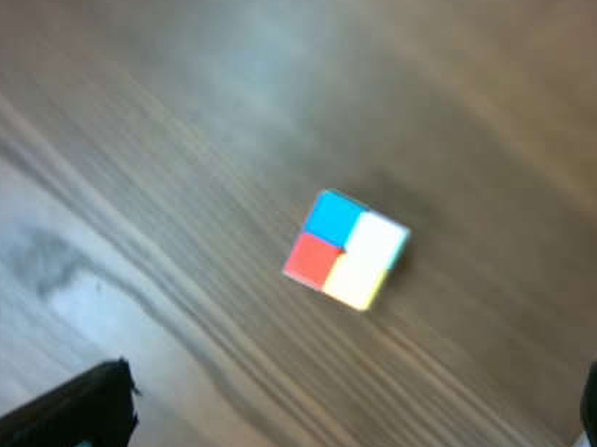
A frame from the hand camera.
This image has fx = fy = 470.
How far ahead of your fingertips is the colour cube, counting only the way the gripper faces?
A) 4.4 inches
B) 6.5 inches
C) 3.0 inches
D) 2.0 inches
B) 6.5 inches
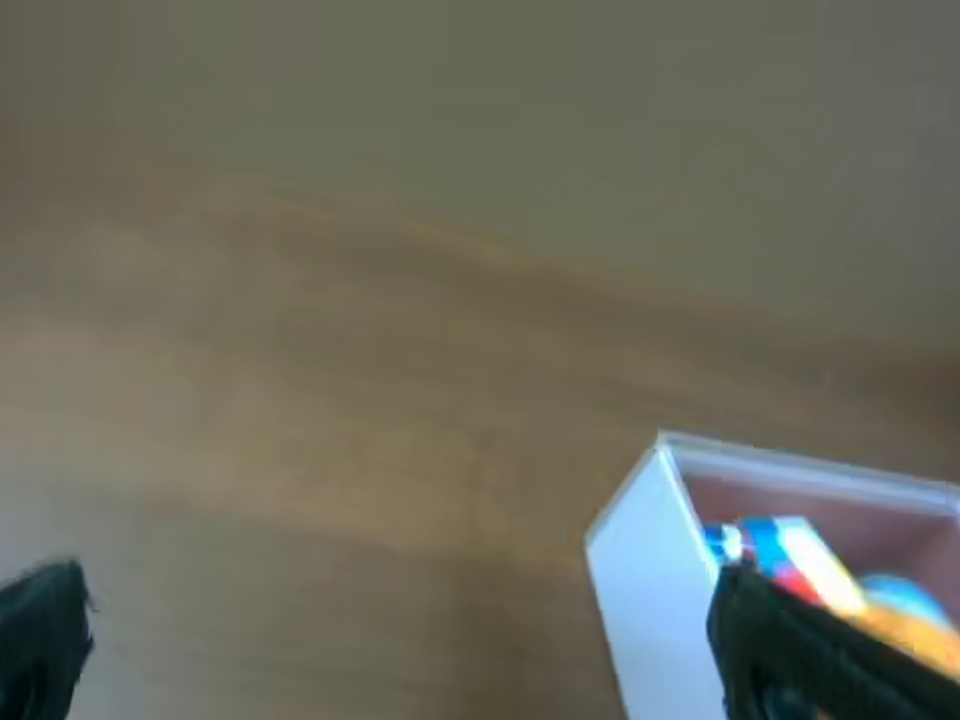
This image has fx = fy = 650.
How far ahead of your fingertips is the box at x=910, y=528, counting only the way the gripper faces?
A) 11.9 inches
B) 4.2 inches
C) 8.4 inches
D) 5.9 inches
C) 8.4 inches
